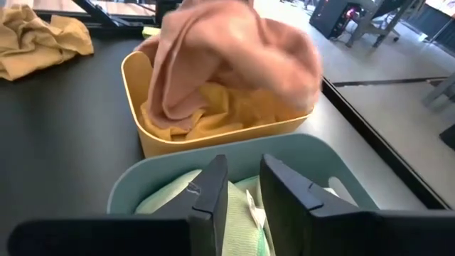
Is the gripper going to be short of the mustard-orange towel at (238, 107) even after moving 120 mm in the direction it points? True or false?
true
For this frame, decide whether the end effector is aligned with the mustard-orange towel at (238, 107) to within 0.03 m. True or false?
false
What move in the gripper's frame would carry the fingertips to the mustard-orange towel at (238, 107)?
7 mm right, 42 mm down, 260 mm forward
